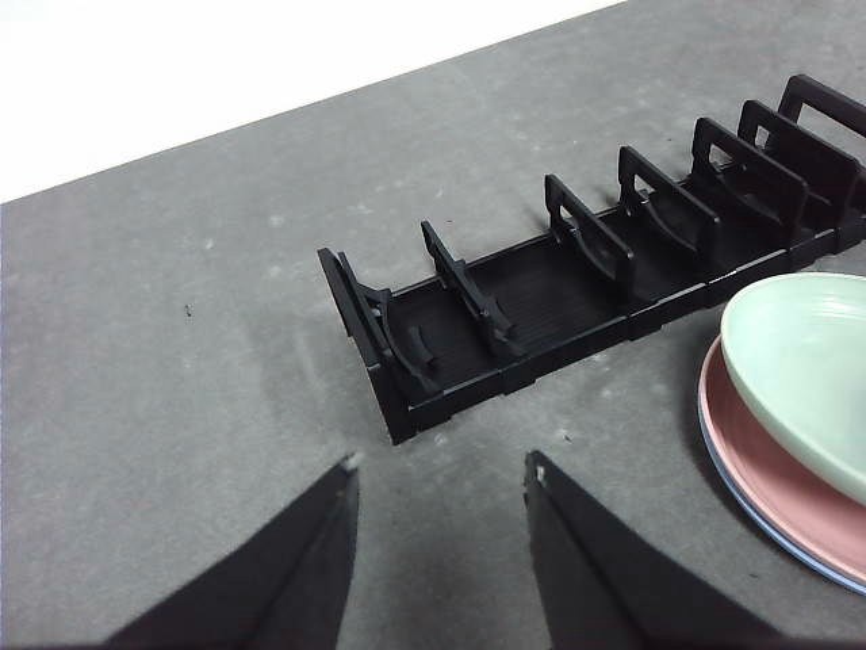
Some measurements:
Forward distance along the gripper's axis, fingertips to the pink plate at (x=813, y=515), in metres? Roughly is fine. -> roughly 0.16 m
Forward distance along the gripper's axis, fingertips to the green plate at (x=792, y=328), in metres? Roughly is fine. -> roughly 0.26 m
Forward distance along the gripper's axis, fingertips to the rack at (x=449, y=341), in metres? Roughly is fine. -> roughly 0.30 m
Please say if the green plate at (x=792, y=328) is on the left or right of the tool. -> right
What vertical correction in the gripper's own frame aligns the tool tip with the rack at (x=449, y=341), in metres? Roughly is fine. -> down: 0.09 m
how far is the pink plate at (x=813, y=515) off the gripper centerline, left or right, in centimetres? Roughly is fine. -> right: 19 cm
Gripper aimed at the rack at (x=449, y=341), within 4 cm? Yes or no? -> no
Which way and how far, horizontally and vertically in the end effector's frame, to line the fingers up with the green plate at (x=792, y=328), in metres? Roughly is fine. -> right: 0.22 m, then down: 0.07 m
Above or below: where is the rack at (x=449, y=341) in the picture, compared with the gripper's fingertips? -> above
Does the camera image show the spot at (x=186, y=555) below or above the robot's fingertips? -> below
